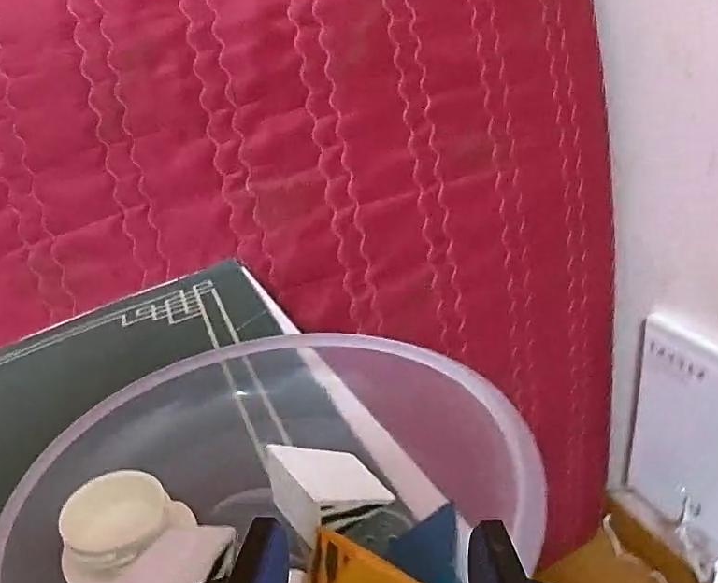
Need depth of the spot at pixel (446, 343) from the camera. (in mm)
659 millimetres
Please tell me the depth of the spot at pixel (181, 8) as seen from the camera. (in mm)
465 millimetres
Depth ordering question: the spot at pixel (618, 361) in front of the spot at pixel (207, 81) relative to the camera? (yes/no)
no
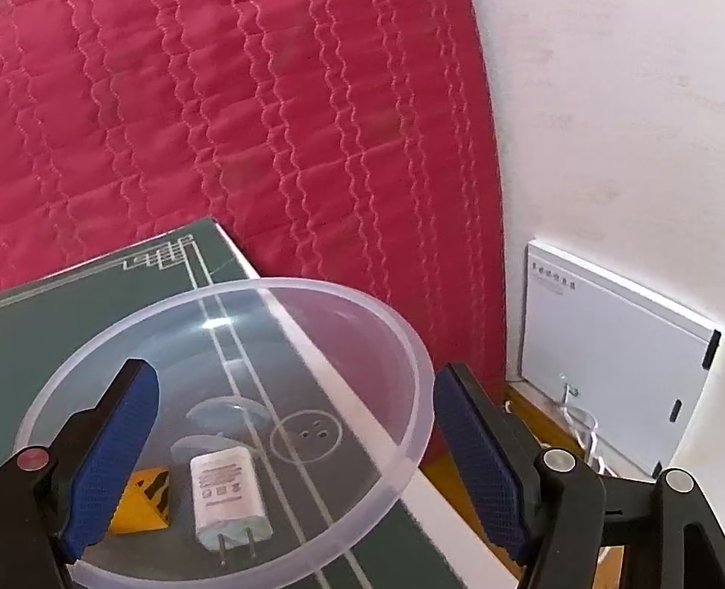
Need depth of the spot at pixel (26, 525) from the camera. (in mm)
50 millimetres
Please tell me the depth of the spot at pixel (354, 447) as seen from the camera. (in mm)
217 millimetres
Depth ordering question: the spot at pixel (77, 104) in front of the spot at pixel (570, 341) relative to the camera? (yes/no)
yes
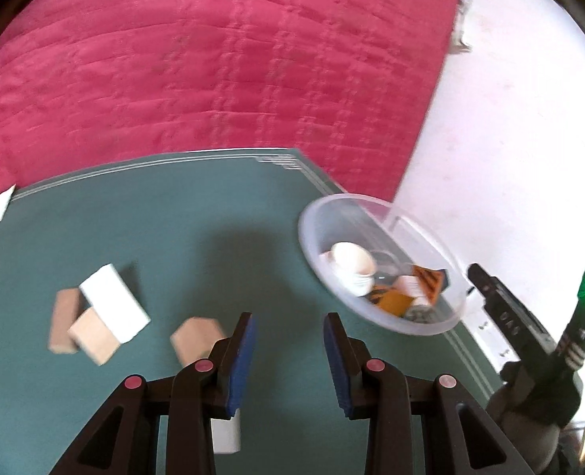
Need depth of the spot at pixel (134, 117) from the camera. (in mm)
337 millimetres
Please tell me the depth of the spot at pixel (341, 442) as seen from the camera. (in mm)
130 millimetres
Depth ordering question: the spot at pixel (155, 214) in front of the spot at pixel (244, 211) relative to the camera? (yes/no)
yes
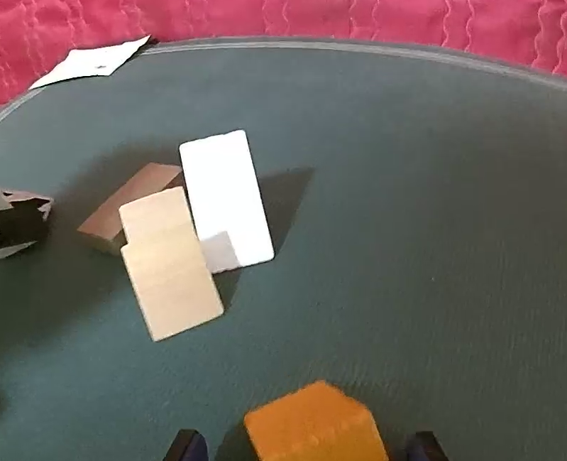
Need depth of the spot at pixel (226, 2) from the camera. (in mm)
466 millimetres
Please tell me the depth of the spot at pixel (213, 119) as seen from the camera. (in mm)
303 millimetres
Depth ordering question: the spot at pixel (200, 143) in front of the spot at pixel (243, 433) relative to the camera? (yes/no)
no
